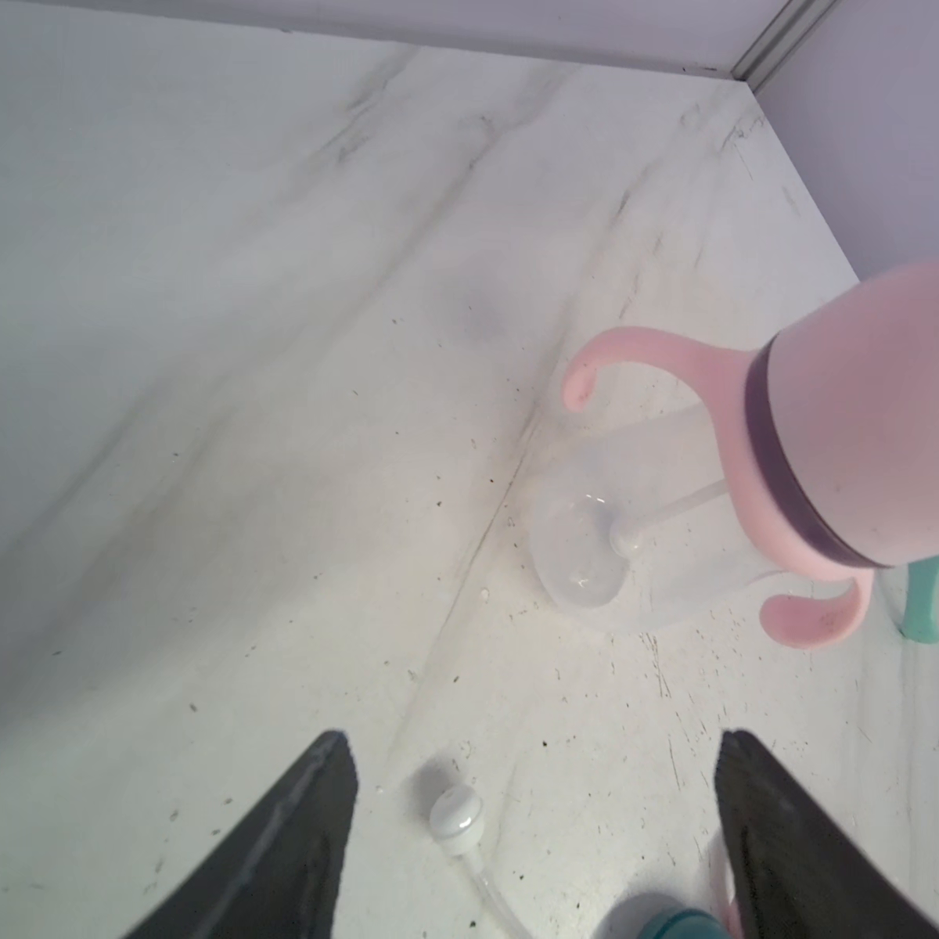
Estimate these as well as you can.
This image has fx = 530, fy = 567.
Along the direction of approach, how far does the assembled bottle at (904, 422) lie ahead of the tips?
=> 4.4 cm
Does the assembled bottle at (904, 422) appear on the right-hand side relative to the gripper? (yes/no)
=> yes
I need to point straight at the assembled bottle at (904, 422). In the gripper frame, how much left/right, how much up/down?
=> 7.8 cm to the right; 4.3 cm up
